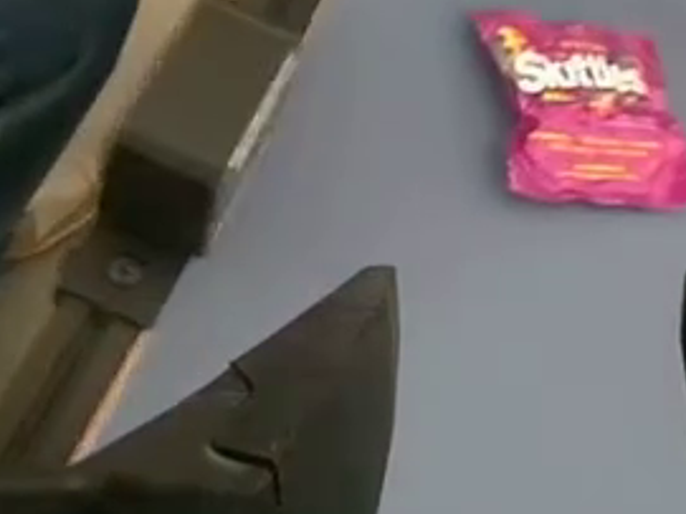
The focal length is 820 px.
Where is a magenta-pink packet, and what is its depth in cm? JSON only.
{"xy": [603, 153], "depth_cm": 26.7}
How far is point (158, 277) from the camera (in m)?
0.197
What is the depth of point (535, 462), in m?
0.223
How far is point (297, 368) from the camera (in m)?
0.074
